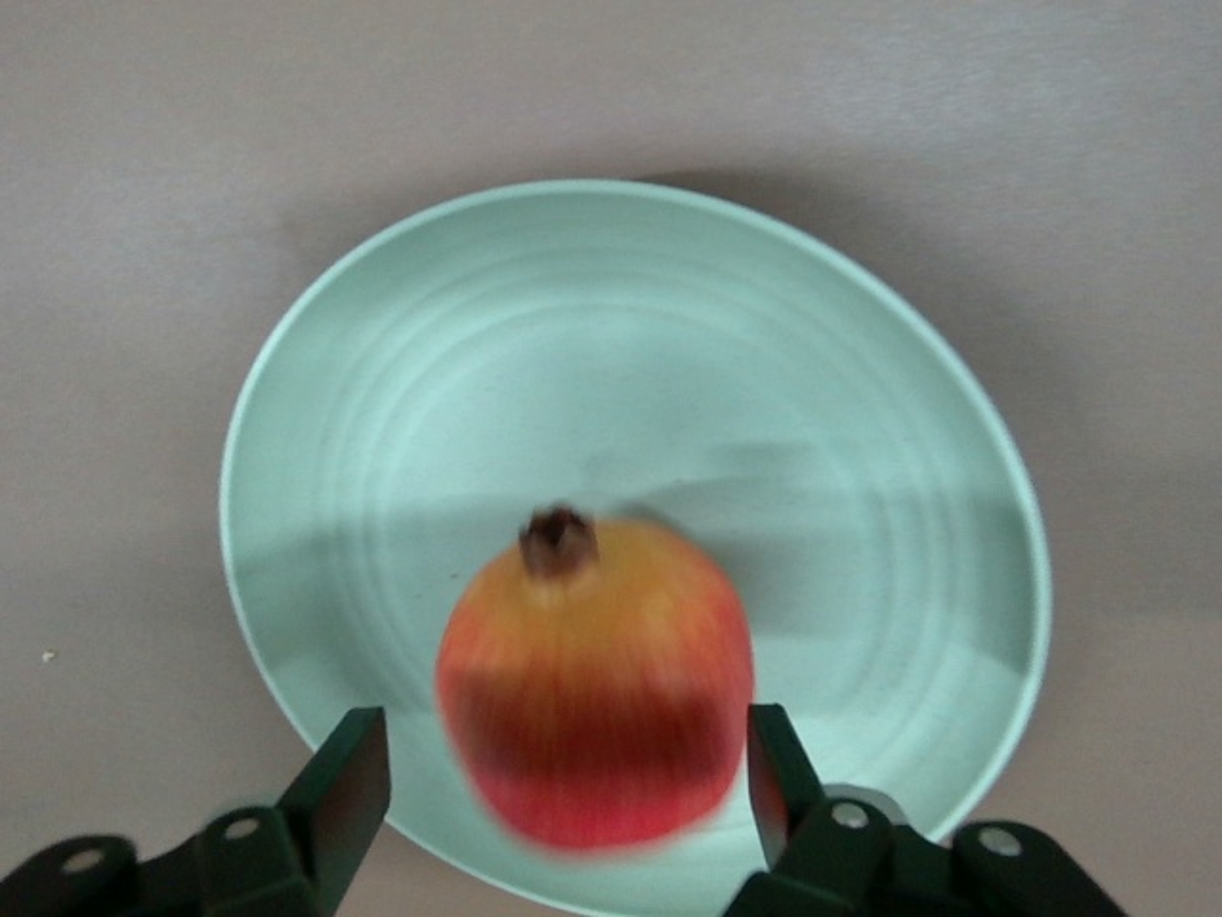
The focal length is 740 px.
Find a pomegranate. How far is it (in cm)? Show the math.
Location: (596, 677)
Edge pixels: (569, 853), (619, 520)
Span in pixels = √((619 - 569)² + (853 - 520)²) = 337 px
Actual span ≈ 7.8 cm
Distance = focal length · actual span / span in pixels = 740 · 7.8 / 337 = 17.1 cm
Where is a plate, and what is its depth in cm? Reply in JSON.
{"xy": [631, 365], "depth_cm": 19.1}
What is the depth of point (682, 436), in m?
0.196
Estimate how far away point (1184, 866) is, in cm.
21.2
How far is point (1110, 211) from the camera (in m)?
0.161
